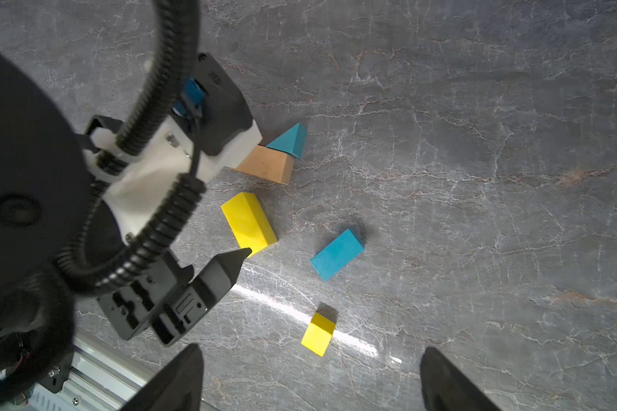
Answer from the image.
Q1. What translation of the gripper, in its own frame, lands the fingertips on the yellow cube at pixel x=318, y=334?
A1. Right by 0.009m, down by 0.125m, forward by 0.117m

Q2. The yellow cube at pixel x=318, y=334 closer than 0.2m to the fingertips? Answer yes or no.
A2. Yes

